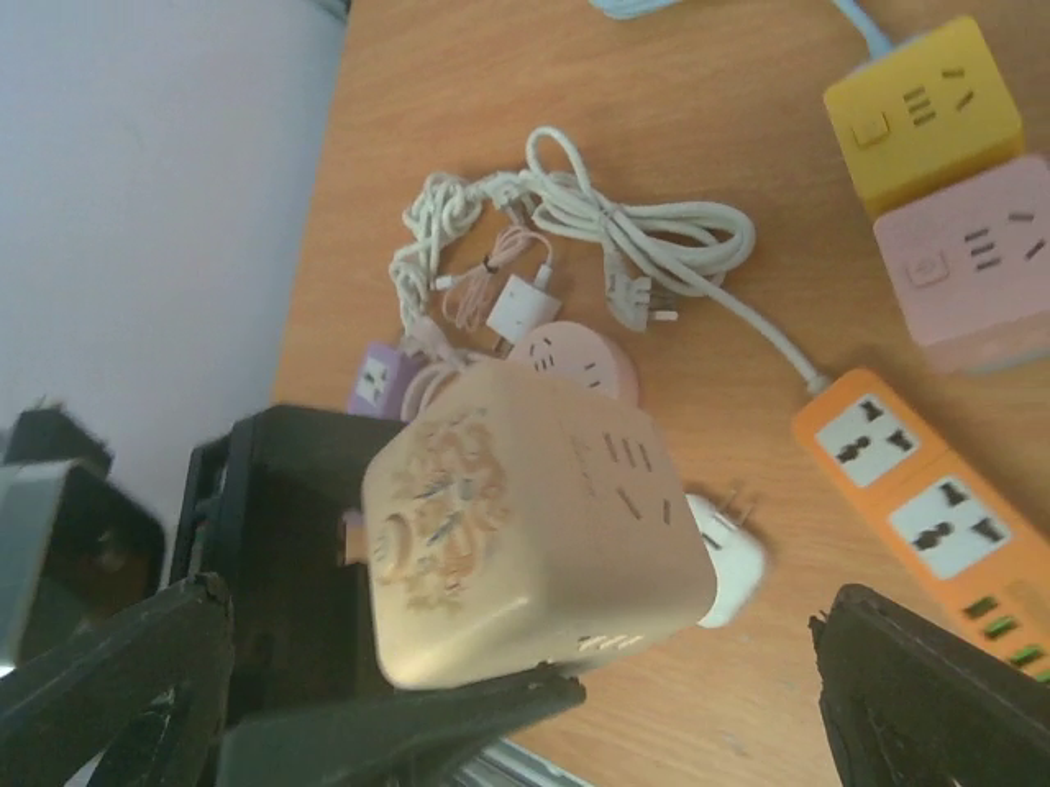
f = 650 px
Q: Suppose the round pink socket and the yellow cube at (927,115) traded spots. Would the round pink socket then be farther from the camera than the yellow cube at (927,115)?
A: no
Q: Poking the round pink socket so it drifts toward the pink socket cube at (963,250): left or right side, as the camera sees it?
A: left
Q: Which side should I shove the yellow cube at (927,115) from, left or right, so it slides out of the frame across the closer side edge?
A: left
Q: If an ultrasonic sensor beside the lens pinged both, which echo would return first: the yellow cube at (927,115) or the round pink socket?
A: the yellow cube
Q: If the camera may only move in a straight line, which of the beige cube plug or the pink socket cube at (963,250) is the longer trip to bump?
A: the pink socket cube
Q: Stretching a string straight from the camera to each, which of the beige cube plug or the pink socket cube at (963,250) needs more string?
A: the pink socket cube
